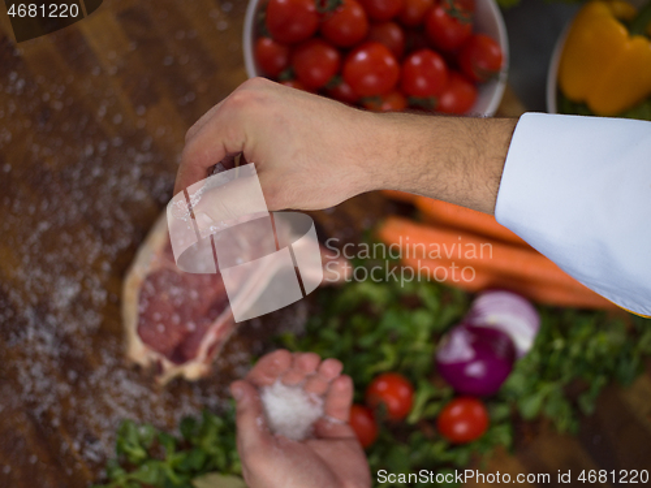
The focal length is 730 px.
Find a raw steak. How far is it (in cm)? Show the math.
Position in the image: (182, 309)
Edge pixels: (125, 324), (349, 270)
Size in pixels = √((349 − 125)² + (324 − 270)²) = 230 px
Actual size ≈ 16.2 cm
Distance = focal length × actual size ÷ size in pixels = 730 × 16.2 ÷ 230 = 51.4 cm
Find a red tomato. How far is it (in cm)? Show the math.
Position in the image: (371, 69)
Edge pixels: (344, 68), (399, 72)
Size in pixels = √((399 − 344)² + (72 − 68)²) = 55 px
Actual size ≈ 3.7 cm
Distance = focal length × actual size ÷ size in pixels = 730 × 3.7 ÷ 55 = 49.1 cm
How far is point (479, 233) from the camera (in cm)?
59.3
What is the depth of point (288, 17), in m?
0.47
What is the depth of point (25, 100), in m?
0.46
